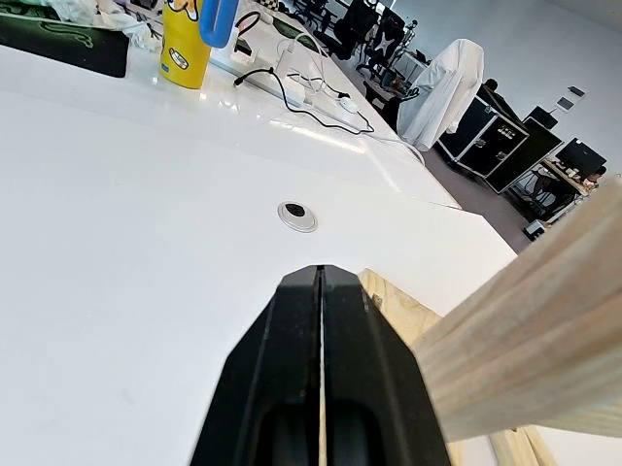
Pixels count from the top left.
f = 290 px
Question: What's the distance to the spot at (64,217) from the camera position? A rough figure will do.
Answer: 24 centimetres

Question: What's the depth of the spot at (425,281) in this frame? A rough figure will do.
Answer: 45 centimetres

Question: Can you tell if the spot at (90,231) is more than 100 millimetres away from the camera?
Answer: yes

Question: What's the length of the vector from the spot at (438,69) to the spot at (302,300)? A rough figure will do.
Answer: 207 centimetres

